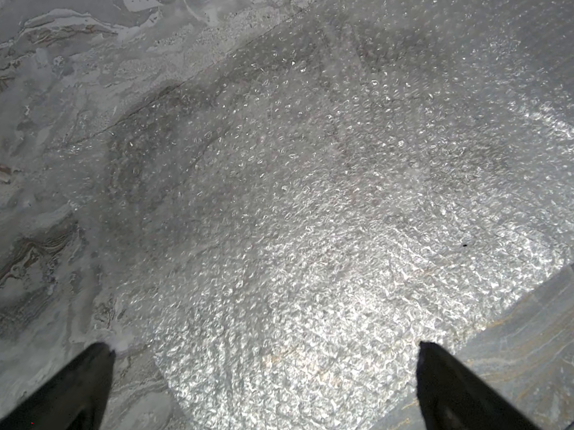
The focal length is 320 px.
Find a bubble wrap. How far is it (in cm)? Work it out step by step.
Pixel: (363, 182)
Edges: (151, 343), (547, 80)
Apparent size = sqrt((547 - 151)^2 + (343 - 80)^2) = 475 px
Actual size ≈ 41.7 cm
Depth = focal length * actual size / apparent size = 320 * 41.7 / 475 = 28.1 cm
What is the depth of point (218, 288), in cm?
25.6
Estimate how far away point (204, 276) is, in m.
0.26
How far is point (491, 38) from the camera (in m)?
0.31
